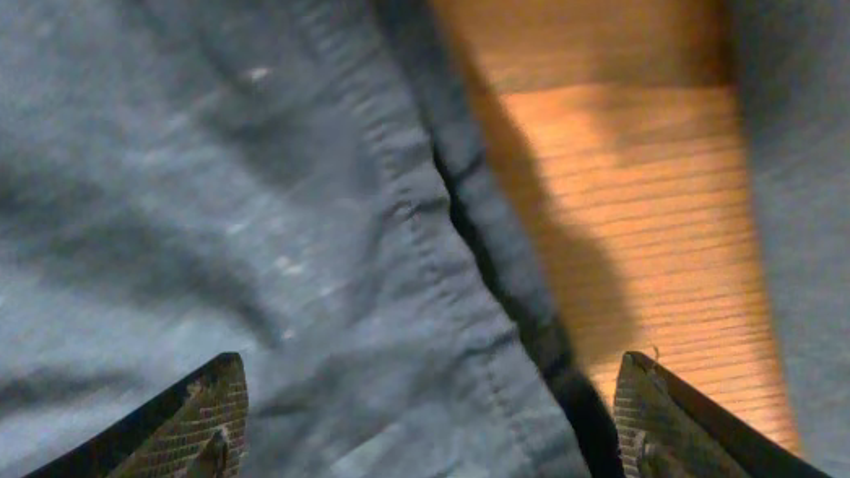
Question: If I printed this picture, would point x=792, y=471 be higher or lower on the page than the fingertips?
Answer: Lower

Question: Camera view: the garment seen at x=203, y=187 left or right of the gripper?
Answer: Left

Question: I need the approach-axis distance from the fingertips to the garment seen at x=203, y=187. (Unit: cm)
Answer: 5.6 centimeters

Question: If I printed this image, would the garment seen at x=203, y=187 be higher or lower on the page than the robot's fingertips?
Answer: Higher

